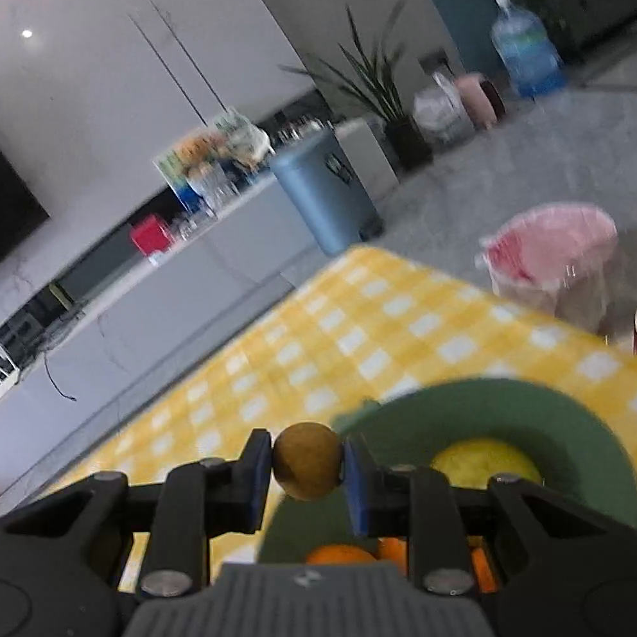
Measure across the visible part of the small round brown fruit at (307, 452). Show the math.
True size: about 2.3 cm
Opposite edges: (307, 422), (307, 499)
Size in pixels = 499 - 422 = 77 px
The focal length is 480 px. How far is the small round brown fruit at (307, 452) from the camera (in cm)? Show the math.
Depth = focal length * true size / size in pixels = 480 * 2.3 / 77 = 14.3 cm
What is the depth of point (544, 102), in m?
1.795
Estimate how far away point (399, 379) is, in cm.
40.7
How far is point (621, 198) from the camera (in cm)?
105.4
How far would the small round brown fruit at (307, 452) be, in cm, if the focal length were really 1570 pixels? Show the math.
Depth = focal length * true size / size in pixels = 1570 * 2.3 / 77 = 46.9 cm
